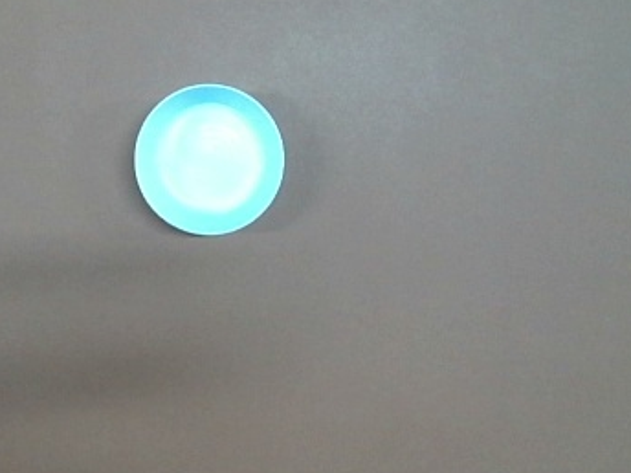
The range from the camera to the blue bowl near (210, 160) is 60.2cm.
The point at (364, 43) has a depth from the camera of 61.4cm.
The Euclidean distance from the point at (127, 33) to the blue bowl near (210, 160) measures 12.5cm.
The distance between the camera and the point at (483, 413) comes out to 67.2cm.
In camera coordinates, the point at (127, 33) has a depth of 58.9cm.
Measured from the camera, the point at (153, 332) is 62.6cm away.
